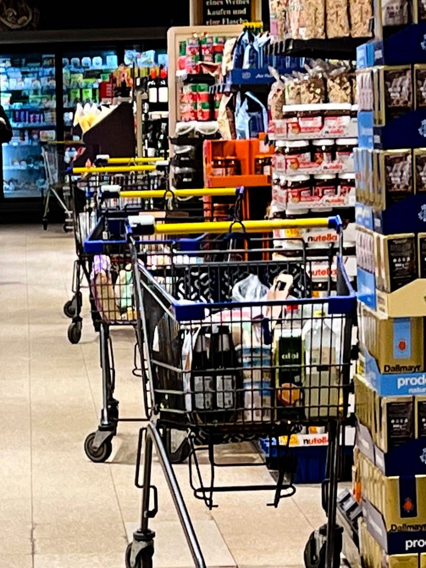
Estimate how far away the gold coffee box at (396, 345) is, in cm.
340.0
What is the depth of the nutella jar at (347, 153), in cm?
562.5
